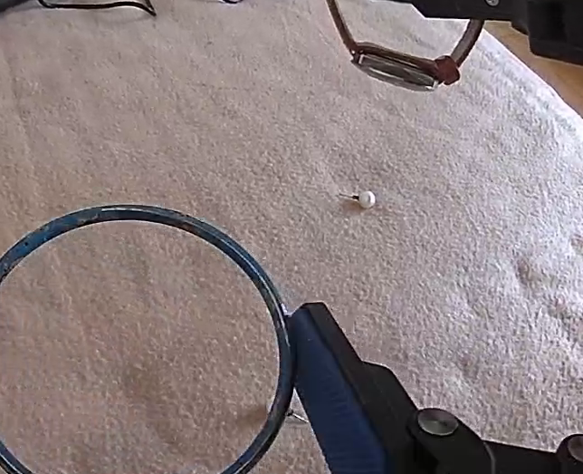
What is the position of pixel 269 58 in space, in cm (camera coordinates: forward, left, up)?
(36.7, 1.2, 12.0)

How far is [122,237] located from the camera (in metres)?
0.246

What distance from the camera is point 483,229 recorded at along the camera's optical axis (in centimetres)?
31.0

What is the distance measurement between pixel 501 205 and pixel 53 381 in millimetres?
266

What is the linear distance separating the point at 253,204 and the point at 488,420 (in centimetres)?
15.7

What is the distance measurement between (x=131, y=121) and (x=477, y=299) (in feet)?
0.691

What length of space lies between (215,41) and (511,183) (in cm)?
22.1

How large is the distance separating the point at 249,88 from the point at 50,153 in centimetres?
13.3

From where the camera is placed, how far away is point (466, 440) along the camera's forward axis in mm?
78

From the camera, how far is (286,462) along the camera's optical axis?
204mm

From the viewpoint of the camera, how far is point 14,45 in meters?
0.315

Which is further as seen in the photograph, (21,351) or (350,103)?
(350,103)

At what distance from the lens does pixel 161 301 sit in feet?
0.763

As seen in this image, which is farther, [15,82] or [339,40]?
[339,40]

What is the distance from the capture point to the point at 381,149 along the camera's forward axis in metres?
0.331

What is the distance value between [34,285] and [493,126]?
12.44 inches

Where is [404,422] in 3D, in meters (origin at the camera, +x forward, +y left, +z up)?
(0.082, -0.019, -0.028)

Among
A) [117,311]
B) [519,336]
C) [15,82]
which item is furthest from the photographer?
[15,82]

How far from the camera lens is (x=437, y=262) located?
28.5 centimetres

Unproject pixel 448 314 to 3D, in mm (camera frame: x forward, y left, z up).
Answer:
(268, -79, -38)

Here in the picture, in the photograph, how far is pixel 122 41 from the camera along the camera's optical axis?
0.344 meters

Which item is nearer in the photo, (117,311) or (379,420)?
(379,420)

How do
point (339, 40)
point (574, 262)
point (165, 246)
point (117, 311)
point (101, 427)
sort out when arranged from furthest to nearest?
point (339, 40), point (574, 262), point (165, 246), point (117, 311), point (101, 427)
